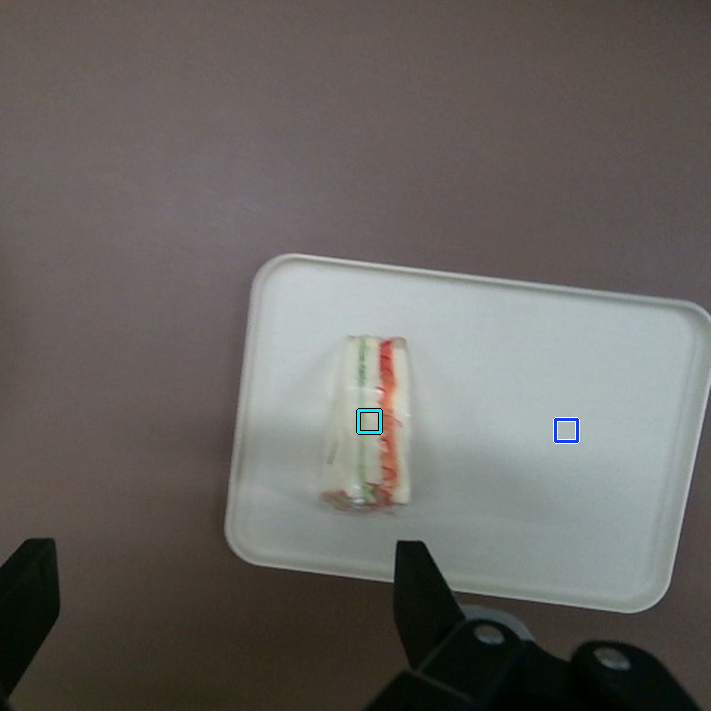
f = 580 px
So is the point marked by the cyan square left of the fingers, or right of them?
Right for the point marked by the cyan square.
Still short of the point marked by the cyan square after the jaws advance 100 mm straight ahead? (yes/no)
yes
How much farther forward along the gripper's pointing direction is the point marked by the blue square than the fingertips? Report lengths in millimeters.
Something like 305 mm.
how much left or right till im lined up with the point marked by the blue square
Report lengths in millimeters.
Best guess: 257 mm right.
